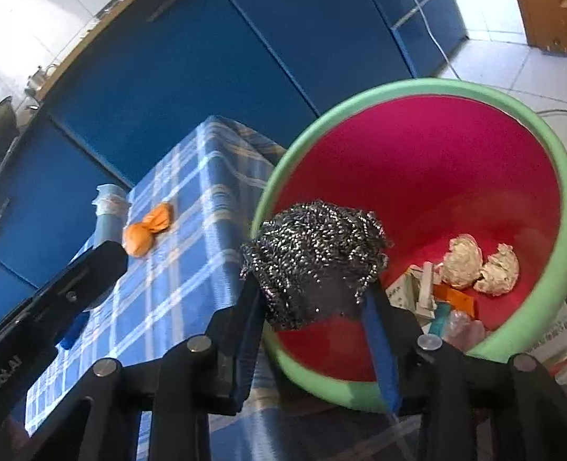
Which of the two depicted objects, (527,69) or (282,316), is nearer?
(282,316)

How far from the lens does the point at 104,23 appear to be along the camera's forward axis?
0.472 meters

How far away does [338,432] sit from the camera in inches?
7.34

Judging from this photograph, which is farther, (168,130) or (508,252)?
(168,130)

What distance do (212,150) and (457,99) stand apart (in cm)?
25.8

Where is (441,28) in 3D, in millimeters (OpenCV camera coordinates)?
(575, -739, 912)

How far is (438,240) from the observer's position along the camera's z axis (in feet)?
1.257

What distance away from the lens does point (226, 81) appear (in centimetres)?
69.2

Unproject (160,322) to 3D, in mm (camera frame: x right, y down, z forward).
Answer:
(-98, 74, 236)

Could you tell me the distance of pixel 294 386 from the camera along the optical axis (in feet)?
0.626

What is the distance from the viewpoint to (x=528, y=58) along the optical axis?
0.761 m

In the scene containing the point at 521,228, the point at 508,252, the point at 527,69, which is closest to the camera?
the point at 521,228

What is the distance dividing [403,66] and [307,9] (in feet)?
1.350

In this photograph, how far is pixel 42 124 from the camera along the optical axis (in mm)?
526

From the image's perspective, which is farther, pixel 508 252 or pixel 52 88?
pixel 52 88

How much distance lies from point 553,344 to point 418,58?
101.1 centimetres

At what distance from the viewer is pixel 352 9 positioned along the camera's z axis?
0.744 m

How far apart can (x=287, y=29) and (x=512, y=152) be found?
0.691m

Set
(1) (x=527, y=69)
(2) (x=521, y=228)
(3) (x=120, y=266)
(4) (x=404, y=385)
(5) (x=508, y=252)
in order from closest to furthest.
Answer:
(4) (x=404, y=385) → (3) (x=120, y=266) → (2) (x=521, y=228) → (5) (x=508, y=252) → (1) (x=527, y=69)

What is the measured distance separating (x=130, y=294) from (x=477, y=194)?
14.43 inches

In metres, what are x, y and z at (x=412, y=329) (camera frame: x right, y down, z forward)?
(0.036, 0.029, 0.085)

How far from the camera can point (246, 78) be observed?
0.712 m

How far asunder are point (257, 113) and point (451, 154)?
0.594 m
